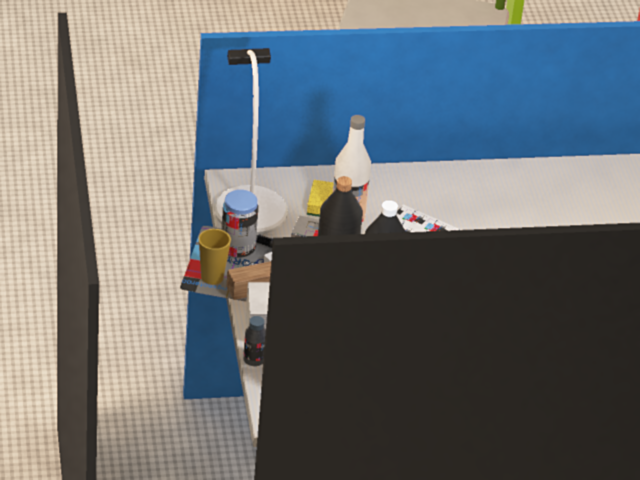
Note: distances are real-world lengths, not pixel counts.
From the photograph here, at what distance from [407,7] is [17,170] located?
1.16m

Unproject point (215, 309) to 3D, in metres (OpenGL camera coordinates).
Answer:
(-0.251, -0.167, -5.564)

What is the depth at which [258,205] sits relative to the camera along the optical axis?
5.05m

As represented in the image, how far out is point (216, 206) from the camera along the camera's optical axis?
5.04 metres

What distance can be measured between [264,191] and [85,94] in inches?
67.25

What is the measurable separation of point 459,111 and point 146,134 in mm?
1508

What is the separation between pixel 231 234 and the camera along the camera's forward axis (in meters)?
4.90

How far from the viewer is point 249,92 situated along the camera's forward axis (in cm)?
515.7

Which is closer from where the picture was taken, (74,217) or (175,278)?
(74,217)

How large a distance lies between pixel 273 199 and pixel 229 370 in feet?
2.50

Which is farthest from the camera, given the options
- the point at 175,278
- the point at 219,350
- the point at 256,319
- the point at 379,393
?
the point at 175,278

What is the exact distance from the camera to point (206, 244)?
4.86 metres

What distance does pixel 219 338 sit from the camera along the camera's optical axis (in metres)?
5.63

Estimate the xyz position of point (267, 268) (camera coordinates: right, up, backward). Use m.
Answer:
(-0.110, -0.060, -4.848)

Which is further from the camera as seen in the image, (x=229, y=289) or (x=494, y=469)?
(x=229, y=289)

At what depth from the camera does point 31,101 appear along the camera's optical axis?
663.3 centimetres

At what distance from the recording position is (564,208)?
5.15m
